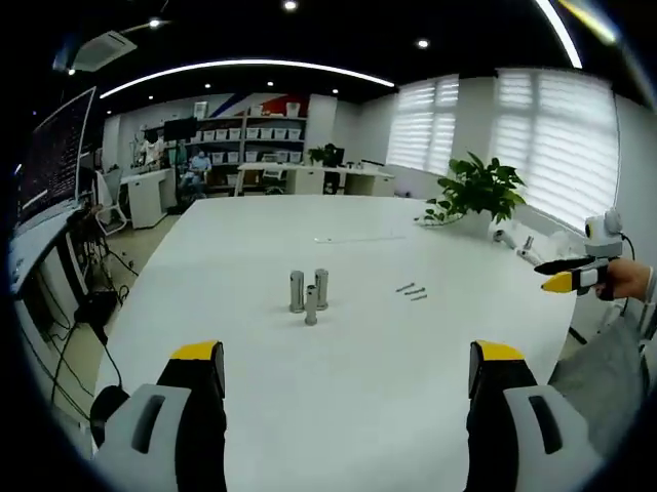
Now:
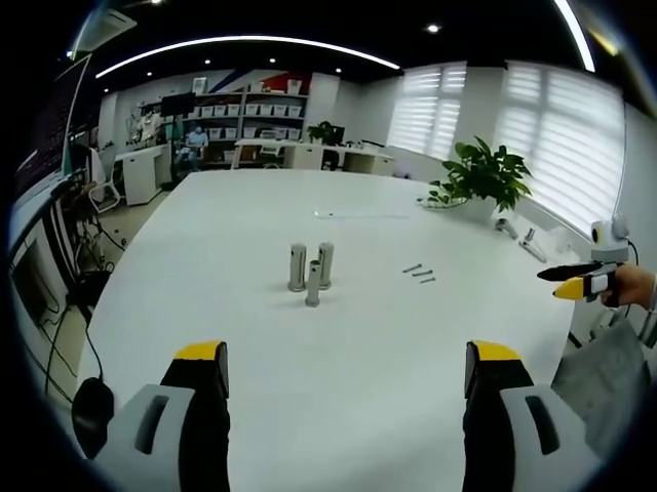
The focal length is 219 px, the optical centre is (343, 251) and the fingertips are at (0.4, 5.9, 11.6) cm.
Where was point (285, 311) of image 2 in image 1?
[286, 331]
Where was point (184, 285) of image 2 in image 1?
[192, 307]
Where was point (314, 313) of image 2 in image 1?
[313, 332]
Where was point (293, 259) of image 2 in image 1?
[292, 284]
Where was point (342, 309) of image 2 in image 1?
[339, 328]
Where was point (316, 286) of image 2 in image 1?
[313, 308]
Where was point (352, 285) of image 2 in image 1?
[349, 305]
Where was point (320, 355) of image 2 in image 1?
[318, 370]
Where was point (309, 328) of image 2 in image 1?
[308, 347]
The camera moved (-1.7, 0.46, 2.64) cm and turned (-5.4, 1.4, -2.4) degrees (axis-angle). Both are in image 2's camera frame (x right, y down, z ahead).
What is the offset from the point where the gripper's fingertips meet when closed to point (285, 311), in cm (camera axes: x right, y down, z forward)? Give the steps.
In image 1: (286, 331)
Lens distortion: small
With the camera's turn undone = (286, 331) rotated by (5.4, -1.4, 2.4) degrees = (279, 306)
Disparity in x = 279 - 285 = -6 px, too small to triangulate
Depth by eye ≈ 25.4 cm
Right of the camera ≈ -7.0 cm
Down from the camera ≈ 7.4 cm
From the fingertips = (right, down, depth) - fingertips = (-7.0, 7.4, 25.4) - (0.4, 5.9, 11.6) = (-7.4, 1.5, 13.8) cm
Between the fingers? no
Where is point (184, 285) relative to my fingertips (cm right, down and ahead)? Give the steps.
In image 1: (192, 307)
Lens distortion: too large to triangulate
Depth by eye ≈ 24.6 cm
Right of the camera ≈ -22.5 cm
Down from the camera ≈ 4.9 cm
From the fingertips = (right, down, depth) - fingertips = (-22.5, 4.9, 24.6) - (0.4, 5.9, 11.6) = (-22.9, -1.0, 13.0) cm
Between the fingers? no
